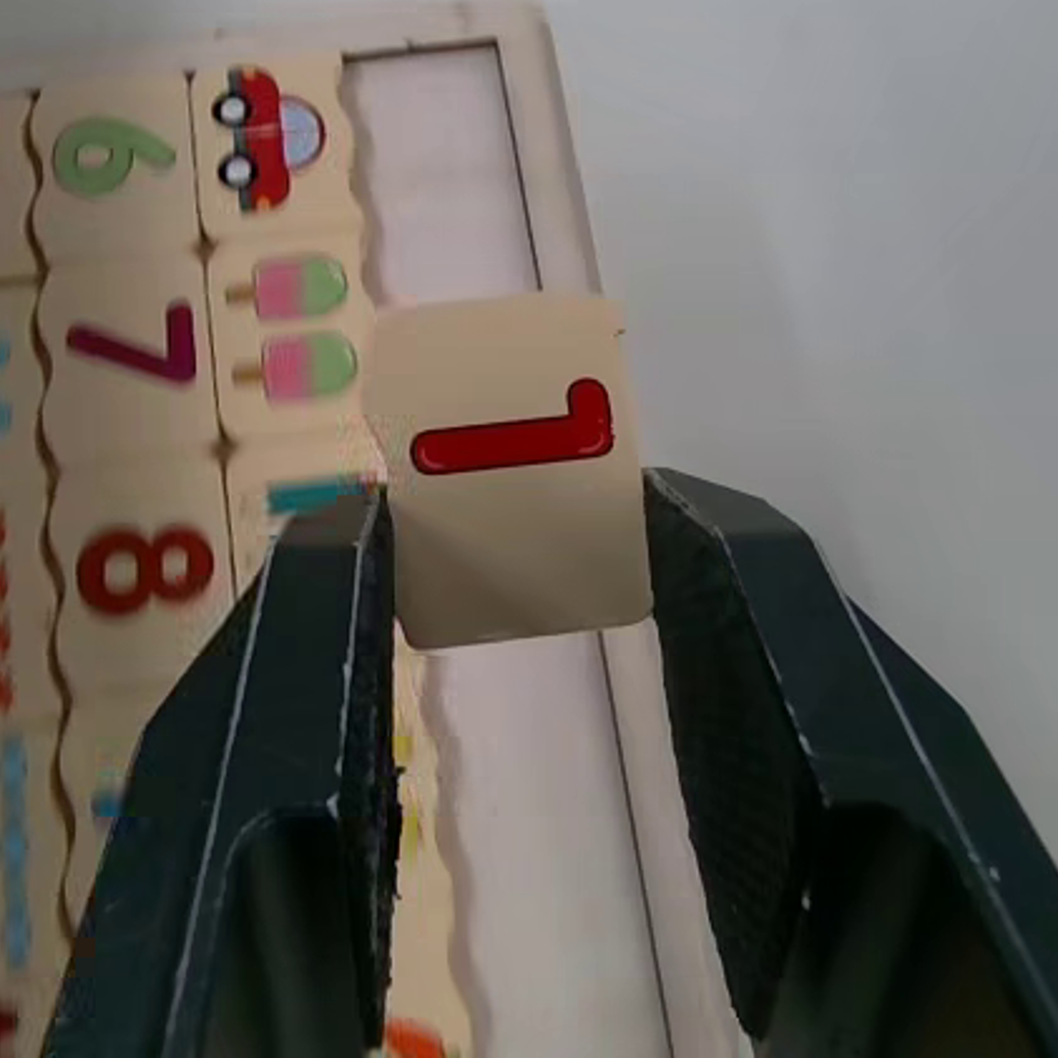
Prompt: How wide is the tile seen at (498, 398) from the gripper's point of view?
A: 0.4 cm
B: 1.4 cm
C: 0.8 cm
D: 2.4 cm
Response: D

Prompt: The puzzle board seen at (119, 267) from the tile seen at (498, 398), distance?
A: 9.3 cm
B: 63.3 cm
C: 17.6 cm
D: 33.4 cm
Response: A

Prompt: Is the puzzle board farther from the camera than the tile seen at (498, 398), or is it the other way around?
A: the puzzle board
B: the tile
Response: A

